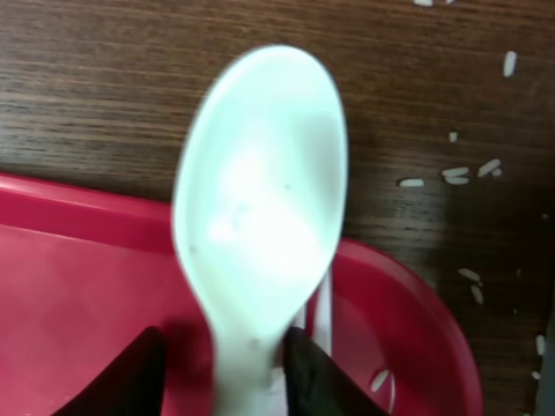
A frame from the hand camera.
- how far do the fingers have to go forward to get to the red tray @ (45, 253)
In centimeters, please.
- 1.2 centimeters
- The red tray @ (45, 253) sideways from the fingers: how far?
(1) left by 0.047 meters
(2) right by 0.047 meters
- 1
